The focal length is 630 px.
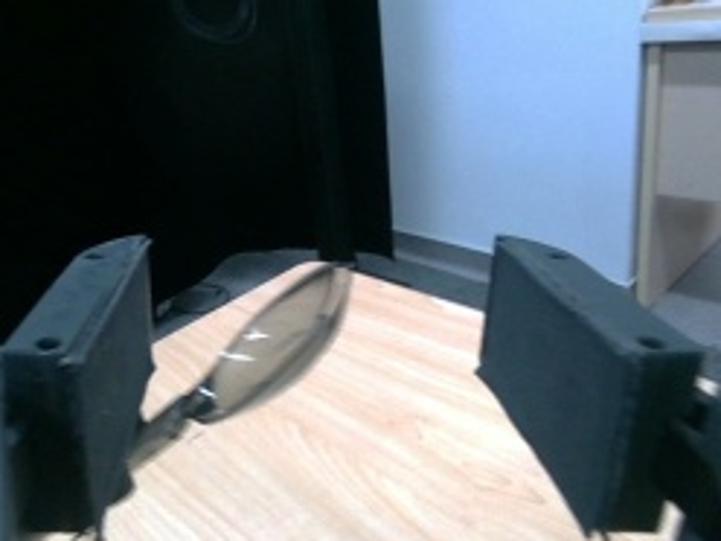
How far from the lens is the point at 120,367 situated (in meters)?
0.088

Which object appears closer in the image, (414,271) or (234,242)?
(234,242)

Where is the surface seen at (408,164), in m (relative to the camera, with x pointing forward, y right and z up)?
(1.985, 0.141, 0.329)

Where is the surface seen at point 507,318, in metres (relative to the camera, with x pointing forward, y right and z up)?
(0.105, 0.023, -0.007)

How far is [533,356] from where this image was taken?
0.315 ft

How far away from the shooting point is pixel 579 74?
1.539 meters

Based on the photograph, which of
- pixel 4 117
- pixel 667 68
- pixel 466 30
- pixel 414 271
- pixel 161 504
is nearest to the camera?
pixel 161 504

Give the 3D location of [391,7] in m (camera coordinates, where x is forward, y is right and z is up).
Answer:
(1.779, 0.082, 0.743)

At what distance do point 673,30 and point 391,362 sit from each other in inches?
44.73

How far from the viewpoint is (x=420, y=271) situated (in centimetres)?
201.7

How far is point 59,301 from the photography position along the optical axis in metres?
0.082

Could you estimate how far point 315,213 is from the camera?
6.089 feet

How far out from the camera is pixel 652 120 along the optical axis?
58.48 inches

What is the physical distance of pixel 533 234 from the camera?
1804 mm

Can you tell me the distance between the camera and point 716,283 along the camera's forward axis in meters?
1.759

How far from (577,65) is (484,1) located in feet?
0.925

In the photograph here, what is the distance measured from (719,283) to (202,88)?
1404 millimetres

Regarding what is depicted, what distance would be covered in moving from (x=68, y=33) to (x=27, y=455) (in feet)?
4.602

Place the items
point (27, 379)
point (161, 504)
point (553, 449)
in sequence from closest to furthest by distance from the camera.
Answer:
1. point (27, 379)
2. point (553, 449)
3. point (161, 504)

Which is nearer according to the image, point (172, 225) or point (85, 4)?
point (85, 4)

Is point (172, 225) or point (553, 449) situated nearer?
point (553, 449)

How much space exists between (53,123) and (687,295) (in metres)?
1.585

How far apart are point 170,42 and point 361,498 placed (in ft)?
4.180
